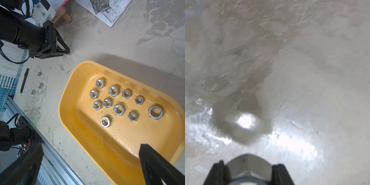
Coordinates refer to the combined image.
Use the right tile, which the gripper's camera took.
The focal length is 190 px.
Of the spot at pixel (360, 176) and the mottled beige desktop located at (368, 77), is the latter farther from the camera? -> Nope.
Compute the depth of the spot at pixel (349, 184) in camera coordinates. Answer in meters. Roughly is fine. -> 0.14
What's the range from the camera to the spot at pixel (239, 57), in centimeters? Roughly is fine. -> 9
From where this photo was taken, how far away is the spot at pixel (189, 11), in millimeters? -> 77
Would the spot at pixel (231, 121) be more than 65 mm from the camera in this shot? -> Yep.
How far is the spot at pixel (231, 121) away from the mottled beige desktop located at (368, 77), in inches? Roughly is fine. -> 3
